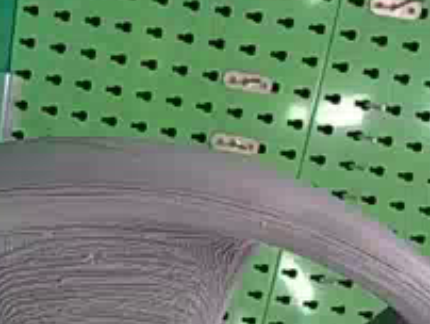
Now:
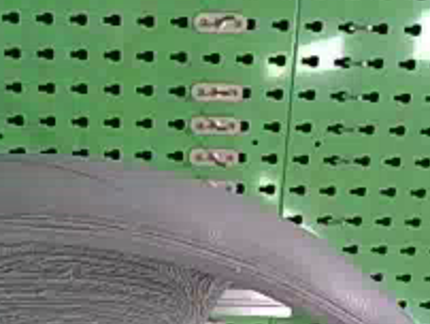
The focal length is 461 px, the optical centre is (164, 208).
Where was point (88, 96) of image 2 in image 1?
[115, 129]
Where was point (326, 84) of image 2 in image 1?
[338, 150]
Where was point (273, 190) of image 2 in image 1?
hidden
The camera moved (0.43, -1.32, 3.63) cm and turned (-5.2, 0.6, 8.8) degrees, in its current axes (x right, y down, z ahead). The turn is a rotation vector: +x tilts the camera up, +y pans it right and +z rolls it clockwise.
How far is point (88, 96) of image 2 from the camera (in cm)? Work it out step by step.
In image 1: (115, 129)
Lens distortion: small
Without the rotation = (115, 129) rotated by (5.2, -0.6, -8.8) degrees = (94, 94)
Shift in x = 94 - 88 = 6 px, too small to triangulate
Depth by eye ≈ 70.4 cm
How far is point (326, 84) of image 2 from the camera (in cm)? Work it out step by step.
In image 1: (338, 150)
Lens distortion: small
Without the rotation = (338, 150) rotated by (5.2, -0.6, -8.8) degrees = (321, 81)
Shift in x = 321 - 326 = -5 px, too small to triangulate
Depth by eye ≈ 70.4 cm
